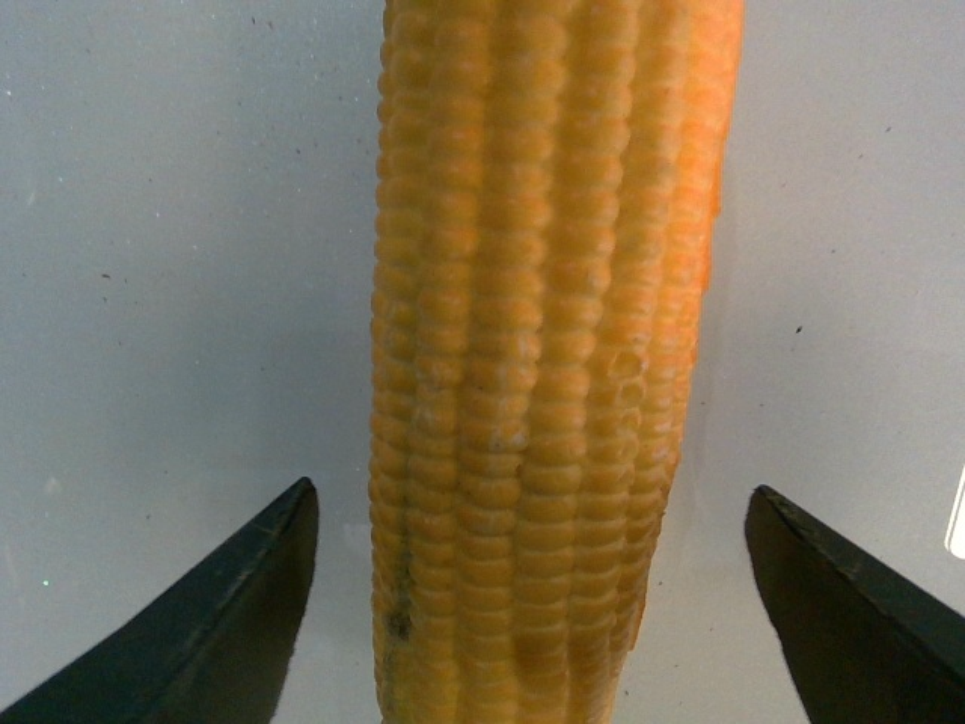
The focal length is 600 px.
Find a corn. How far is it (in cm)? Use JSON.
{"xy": [554, 128], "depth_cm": 6.8}
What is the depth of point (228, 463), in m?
0.132
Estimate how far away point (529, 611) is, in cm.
7.9
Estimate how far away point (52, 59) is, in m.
0.122
